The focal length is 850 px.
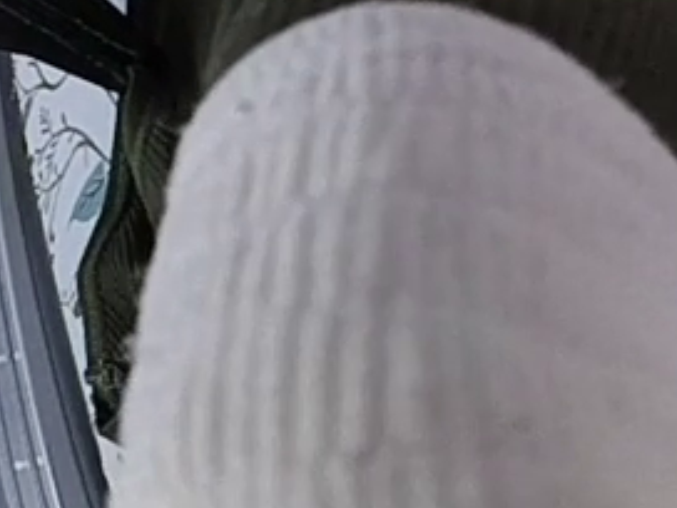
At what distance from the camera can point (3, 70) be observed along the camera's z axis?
15.76 inches

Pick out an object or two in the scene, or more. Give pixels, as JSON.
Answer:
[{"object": "cream waistband", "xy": [436, 367]}]

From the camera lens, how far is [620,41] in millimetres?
74

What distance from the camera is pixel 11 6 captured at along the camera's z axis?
6.70 inches

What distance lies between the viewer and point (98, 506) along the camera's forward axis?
0.824ft

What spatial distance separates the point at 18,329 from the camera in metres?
0.300
